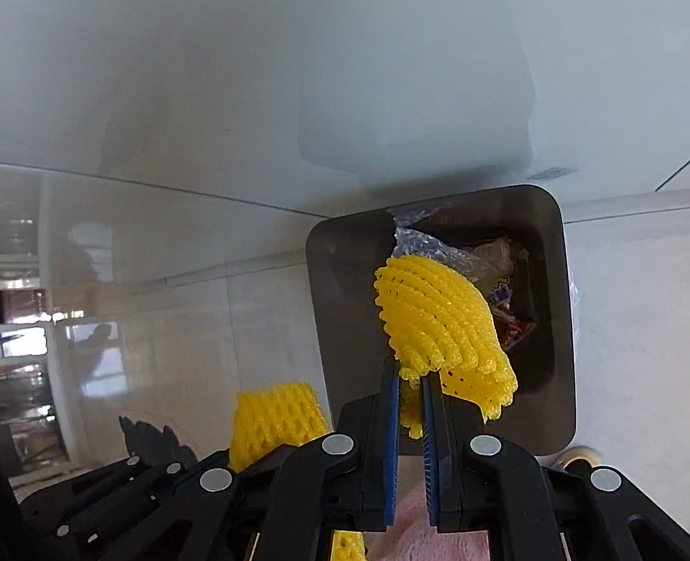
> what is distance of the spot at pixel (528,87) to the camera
Approximately 14.6 centimeters.
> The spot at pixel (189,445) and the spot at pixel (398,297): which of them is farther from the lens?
The spot at pixel (189,445).
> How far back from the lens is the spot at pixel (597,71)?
Approximately 12.4 centimeters.
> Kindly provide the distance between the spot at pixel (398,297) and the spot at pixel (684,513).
Approximately 71.3 centimeters.
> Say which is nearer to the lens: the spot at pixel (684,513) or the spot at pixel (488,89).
The spot at pixel (488,89).
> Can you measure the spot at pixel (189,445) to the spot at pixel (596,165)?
Approximately 115.8 centimeters.
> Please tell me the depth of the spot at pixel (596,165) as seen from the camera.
Approximately 26.7 centimeters.
